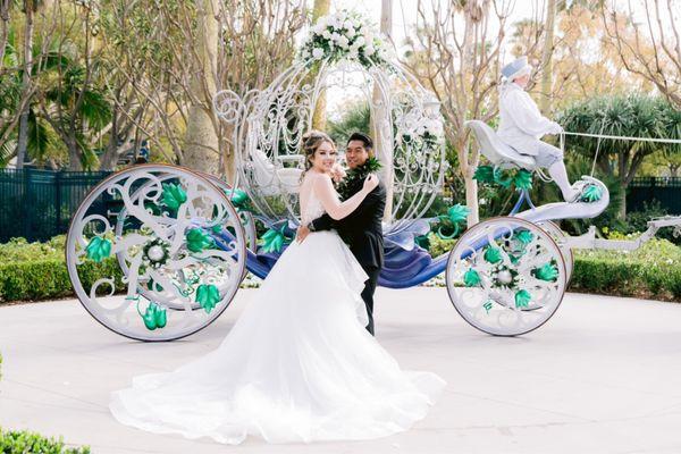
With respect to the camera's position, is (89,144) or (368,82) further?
(89,144)

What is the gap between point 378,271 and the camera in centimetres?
680

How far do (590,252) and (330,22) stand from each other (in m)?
6.53

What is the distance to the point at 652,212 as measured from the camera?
20.6 m

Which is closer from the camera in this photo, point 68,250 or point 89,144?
point 68,250

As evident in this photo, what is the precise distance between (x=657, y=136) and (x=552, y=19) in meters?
4.03

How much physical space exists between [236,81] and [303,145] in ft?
31.3

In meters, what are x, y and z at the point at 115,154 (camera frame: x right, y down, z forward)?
(-6.26, -2.00, 24.97)

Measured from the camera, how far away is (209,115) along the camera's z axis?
1537 centimetres

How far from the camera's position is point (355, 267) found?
245 inches

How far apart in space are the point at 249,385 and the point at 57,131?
19006mm

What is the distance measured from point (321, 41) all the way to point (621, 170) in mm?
14930

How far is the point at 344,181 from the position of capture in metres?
6.75

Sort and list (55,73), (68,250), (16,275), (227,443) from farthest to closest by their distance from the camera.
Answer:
1. (55,73)
2. (16,275)
3. (68,250)
4. (227,443)

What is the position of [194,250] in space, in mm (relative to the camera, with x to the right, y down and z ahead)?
(-1268, 202, 7816)

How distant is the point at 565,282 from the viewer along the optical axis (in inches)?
324

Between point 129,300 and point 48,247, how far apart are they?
4.80 meters

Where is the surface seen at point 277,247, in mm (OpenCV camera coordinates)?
(-564, 188, 8055)

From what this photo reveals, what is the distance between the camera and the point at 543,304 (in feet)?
27.9

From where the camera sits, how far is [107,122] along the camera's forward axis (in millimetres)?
23719

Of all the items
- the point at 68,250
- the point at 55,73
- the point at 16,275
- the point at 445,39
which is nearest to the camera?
the point at 68,250

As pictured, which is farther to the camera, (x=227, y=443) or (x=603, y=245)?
(x=603, y=245)

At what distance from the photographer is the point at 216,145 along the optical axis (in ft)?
53.4
